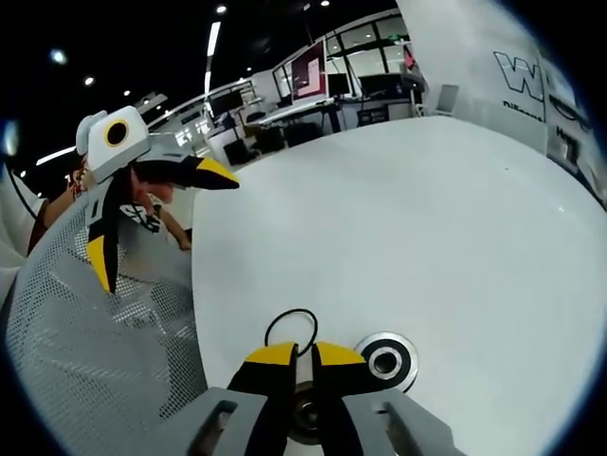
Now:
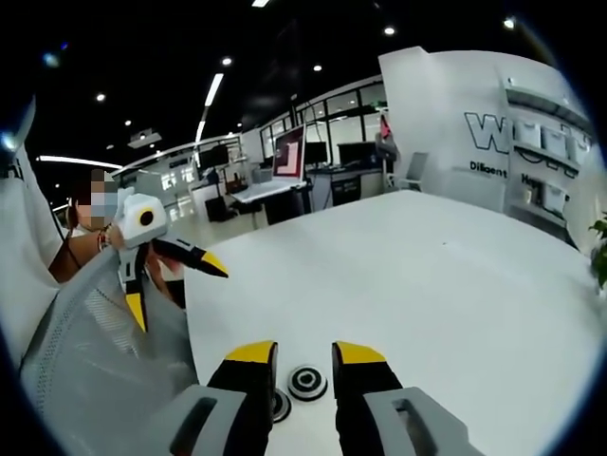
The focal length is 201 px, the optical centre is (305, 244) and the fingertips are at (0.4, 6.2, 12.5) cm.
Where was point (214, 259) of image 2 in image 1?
[216, 166]
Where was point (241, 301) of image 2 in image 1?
[263, 228]
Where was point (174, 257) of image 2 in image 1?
[164, 180]
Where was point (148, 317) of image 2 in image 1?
[121, 267]
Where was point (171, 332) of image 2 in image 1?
[169, 286]
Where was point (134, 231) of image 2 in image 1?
[102, 156]
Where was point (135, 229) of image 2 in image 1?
[103, 153]
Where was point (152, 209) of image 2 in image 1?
[124, 120]
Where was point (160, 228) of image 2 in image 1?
[139, 145]
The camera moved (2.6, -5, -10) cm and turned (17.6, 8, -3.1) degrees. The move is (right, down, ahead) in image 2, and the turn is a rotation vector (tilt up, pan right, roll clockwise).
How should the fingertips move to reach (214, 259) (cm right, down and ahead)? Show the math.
In image 1: (216, 166)
Lens distortion: too large to triangulate
Depth ≈ 27.4 cm
Right of the camera ≈ -13.3 cm
Down from the camera ≈ 2.2 cm
Offset = (right, down, depth) − fingertips = (-13.3, 2.2, 27.4) − (0.4, 6.2, 12.5) = (-13.7, -4.0, 14.9) cm
Between the fingers? no
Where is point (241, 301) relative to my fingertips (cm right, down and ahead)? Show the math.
In image 1: (263, 228)
Lens distortion: too large to triangulate
Depth ≈ 33.5 cm
Right of the camera ≈ -11.4 cm
Down from the camera ≈ 10.2 cm
Offset = (right, down, depth) − fingertips = (-11.4, 10.2, 33.5) − (0.4, 6.2, 12.5) = (-11.8, 4.0, 21.0) cm
Between the fingers? no
